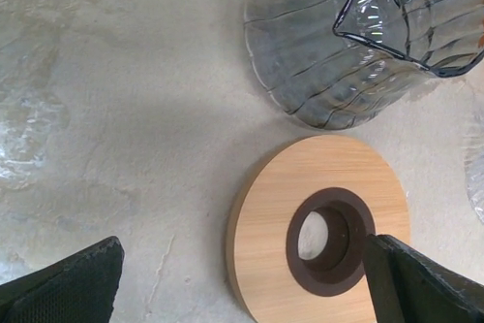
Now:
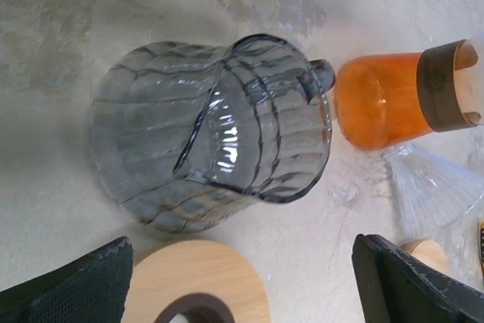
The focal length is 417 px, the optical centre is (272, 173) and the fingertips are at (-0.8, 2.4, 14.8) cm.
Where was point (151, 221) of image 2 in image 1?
[297, 111]
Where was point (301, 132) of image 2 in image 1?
[459, 17]
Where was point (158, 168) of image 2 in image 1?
[308, 47]
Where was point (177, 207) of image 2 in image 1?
[325, 91]
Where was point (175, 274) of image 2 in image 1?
[318, 165]
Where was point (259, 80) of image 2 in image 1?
out of view
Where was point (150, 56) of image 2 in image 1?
out of view
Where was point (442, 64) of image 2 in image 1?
out of view
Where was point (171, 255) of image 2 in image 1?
[315, 146]
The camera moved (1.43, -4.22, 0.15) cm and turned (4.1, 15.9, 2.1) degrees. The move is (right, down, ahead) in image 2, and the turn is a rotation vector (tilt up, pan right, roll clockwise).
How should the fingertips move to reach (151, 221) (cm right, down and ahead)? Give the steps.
In image 1: (297, 111)
Lens distortion: small
Without the rotation = (297, 111) rotated by (-4.1, -15.9, -2.1) degrees = (178, 142)
Disparity in y = 142 - 221 = -79 px
Pixels from centre = 142 - 173 = -31 px
Depth = (focal length * move down - pixels from centre * move ahead) / disparity = (417 * (-4.22) - (-31) * 0.15) / (-79) = (-1759.74 - (-4.65)) / (-79) = -1755.09 / (-79) = 22.2 cm
Right of the camera = (x - centre x) * depth / focal length = (151 - 272) * 22.2 / 417 = -6.4 cm
Down from the camera = (y - centre y) * depth / focal length = (221 - 173) * 22.2 / 417 = 2.6 cm
From the fingertips = (right, down, depth) - fingertips = (-6.4, 2.6, 22.2) - (-0.8, 2.4, 14.8) = (-5.6, 0.2, 7.4) cm
Between the fingers? no
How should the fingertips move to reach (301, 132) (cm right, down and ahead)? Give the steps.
In image 1: (459, 17)
Lens distortion: small
Without the rotation = (459, 17) rotated by (-4.1, -15.9, -2.1) degrees = (325, 57)
Disparity in y = 57 - 132 = -75 px
Pixels from centre = 57 - 173 = -116 px
Depth = (focal length * move down - pixels from centre * move ahead) / disparity = (417 * (-4.22) - (-116) * 0.15) / (-75) = (-1759.74 - (-17.4)) / (-75) = -1742.34 / (-75) = 23.2 cm
Right of the camera = (x - centre x) * depth / focal length = (301 - 272) * 23.2 / 417 = 1.6 cm
Down from the camera = (y - centre y) * depth / focal length = (132 - 173) * 23.2 / 417 = -2.3 cm
From the fingertips = (right, down, depth) - fingertips = (1.6, -2.3, 23.2) - (-0.8, 2.4, 14.8) = (2.4, -4.7, 8.4) cm
Between the fingers? no
